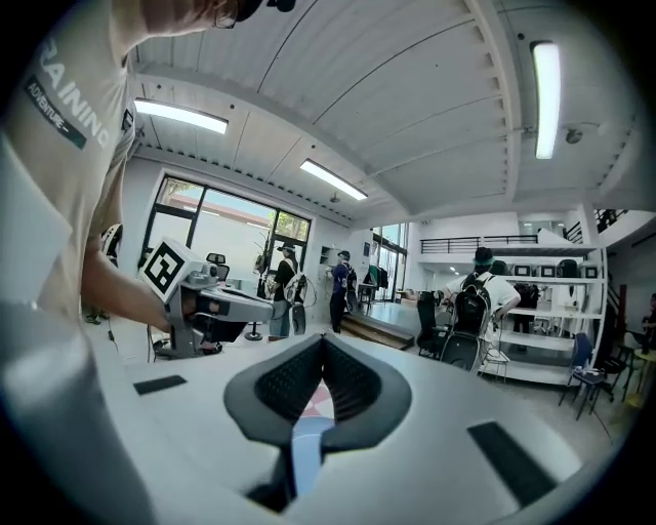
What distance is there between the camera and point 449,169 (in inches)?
67.20

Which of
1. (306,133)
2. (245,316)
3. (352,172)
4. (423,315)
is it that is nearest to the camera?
(245,316)

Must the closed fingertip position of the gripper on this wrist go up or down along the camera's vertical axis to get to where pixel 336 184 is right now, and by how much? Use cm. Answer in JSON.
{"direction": "up", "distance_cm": 115.8}

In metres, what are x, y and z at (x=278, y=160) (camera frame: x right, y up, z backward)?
(-0.785, 1.635, -2.257)

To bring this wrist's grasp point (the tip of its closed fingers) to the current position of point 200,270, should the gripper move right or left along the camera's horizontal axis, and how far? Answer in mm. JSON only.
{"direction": "left", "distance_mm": 182}

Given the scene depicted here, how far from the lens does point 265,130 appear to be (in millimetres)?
1632

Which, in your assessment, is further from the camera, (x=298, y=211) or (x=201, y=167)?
(x=298, y=211)

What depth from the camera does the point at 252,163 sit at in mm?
2366

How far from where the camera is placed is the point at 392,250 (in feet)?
18.487

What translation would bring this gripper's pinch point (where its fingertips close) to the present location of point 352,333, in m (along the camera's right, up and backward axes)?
(0.575, -1.559, -3.012)

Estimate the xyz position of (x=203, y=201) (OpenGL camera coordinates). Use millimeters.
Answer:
(-2504, 1180, -2583)

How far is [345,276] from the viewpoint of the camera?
9.247ft

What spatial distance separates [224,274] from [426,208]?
4.120 m

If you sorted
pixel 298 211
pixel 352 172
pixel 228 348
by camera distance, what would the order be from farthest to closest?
pixel 298 211
pixel 352 172
pixel 228 348

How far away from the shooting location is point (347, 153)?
5.954 ft

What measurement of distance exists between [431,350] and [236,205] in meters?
4.370

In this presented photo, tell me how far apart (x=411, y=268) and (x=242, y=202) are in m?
5.887

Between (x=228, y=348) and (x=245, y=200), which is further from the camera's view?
(x=245, y=200)

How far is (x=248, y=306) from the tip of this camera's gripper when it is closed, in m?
0.126

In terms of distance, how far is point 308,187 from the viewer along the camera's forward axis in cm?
304.0

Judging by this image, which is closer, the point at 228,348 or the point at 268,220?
the point at 228,348

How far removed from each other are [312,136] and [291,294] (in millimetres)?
2102

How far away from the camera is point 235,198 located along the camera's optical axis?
2981mm

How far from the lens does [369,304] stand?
189.05 inches

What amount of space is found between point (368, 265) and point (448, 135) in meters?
4.200

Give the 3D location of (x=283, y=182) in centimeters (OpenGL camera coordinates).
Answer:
(-86.9, 158.5, -293.6)

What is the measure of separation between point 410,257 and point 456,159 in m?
4.502
